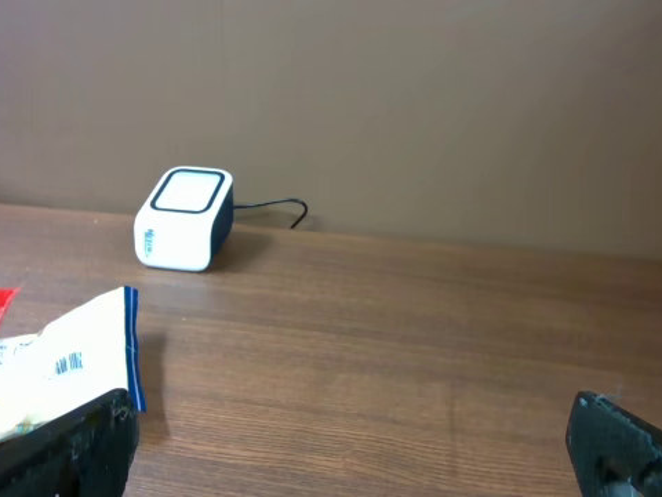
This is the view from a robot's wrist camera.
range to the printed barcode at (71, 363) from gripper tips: 28.5 cm
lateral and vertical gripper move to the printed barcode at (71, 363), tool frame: left by 19.3 cm; down by 12.6 cm
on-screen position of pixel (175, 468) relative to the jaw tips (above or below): below
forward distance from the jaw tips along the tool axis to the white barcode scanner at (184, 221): 38.7 cm
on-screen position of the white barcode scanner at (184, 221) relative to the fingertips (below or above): above
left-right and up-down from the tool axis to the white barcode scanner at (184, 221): left by 18.9 cm; down by 10.8 cm
